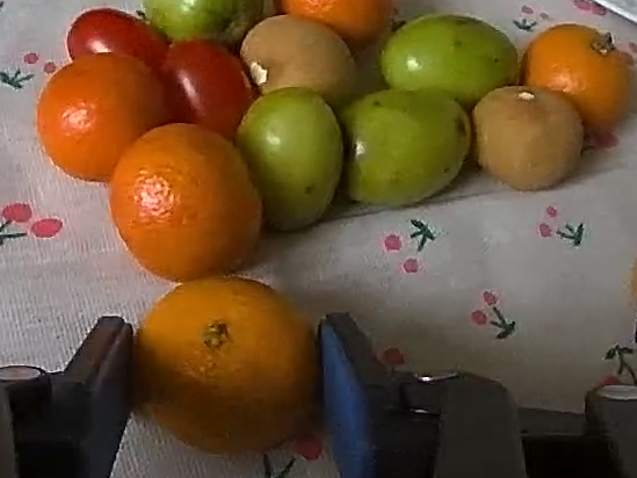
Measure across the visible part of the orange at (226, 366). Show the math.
Actual size: about 3.1 cm
Opposite edges: (226, 277), (226, 453)
Apparent size = 453 - 277 = 176 px
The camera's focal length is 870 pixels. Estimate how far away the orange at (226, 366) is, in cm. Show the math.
Distance from the camera = focal length * actual size / apparent size = 870 * 3.1 / 176 = 15.3 cm
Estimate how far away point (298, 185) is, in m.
0.185
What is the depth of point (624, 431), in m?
0.083
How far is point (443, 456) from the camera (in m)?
0.084
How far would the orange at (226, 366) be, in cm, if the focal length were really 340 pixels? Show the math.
Distance from the camera = focal length * actual size / apparent size = 340 * 3.1 / 176 = 6.0 cm
